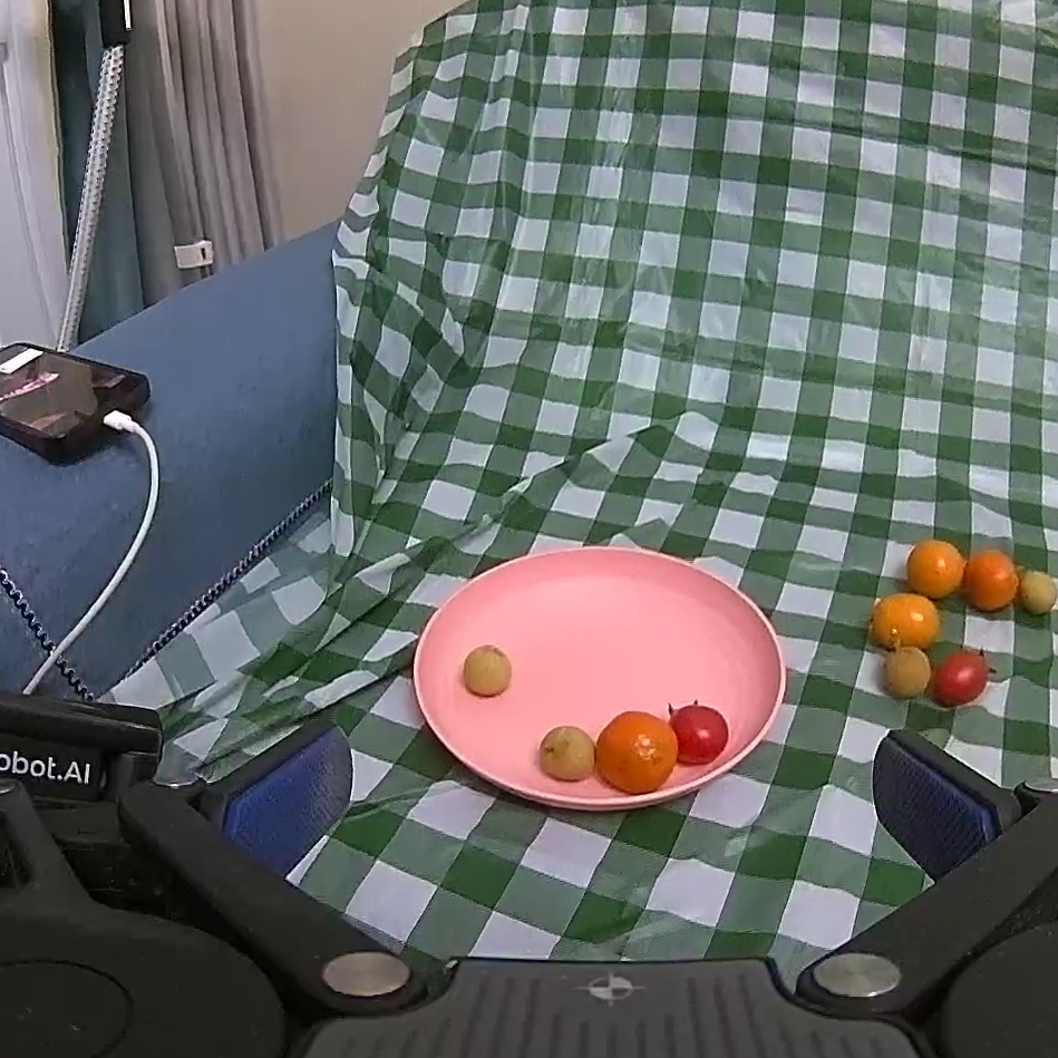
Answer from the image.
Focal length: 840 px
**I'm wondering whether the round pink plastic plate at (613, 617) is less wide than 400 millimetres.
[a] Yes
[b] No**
a

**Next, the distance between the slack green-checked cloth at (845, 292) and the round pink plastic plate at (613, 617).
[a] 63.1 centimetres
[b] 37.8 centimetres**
b

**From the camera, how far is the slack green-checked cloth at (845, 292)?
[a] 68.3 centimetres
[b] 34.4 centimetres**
a

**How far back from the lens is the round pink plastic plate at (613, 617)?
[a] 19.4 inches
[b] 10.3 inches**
a

